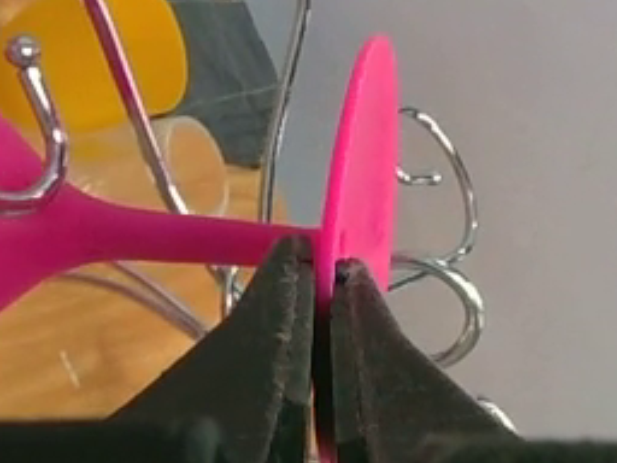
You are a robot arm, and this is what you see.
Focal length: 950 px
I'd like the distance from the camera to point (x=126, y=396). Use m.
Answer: about 0.679 m
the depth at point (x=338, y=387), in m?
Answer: about 0.092 m
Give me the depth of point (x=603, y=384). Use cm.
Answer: about 92.4 cm
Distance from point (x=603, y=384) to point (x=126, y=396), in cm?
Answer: about 48.3 cm
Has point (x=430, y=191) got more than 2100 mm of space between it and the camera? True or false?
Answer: false
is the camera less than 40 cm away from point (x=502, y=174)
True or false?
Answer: false
